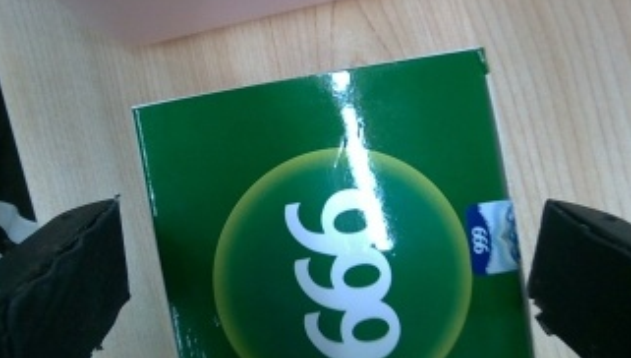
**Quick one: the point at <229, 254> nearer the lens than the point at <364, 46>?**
Yes.

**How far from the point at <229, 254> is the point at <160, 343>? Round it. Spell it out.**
Ten centimetres.

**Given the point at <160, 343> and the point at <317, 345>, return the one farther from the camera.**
The point at <160, 343>.

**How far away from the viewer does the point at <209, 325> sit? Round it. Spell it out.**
Nine centimetres.

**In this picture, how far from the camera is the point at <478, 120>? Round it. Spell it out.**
Nine centimetres.

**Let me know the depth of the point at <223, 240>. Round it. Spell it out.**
Nine centimetres.

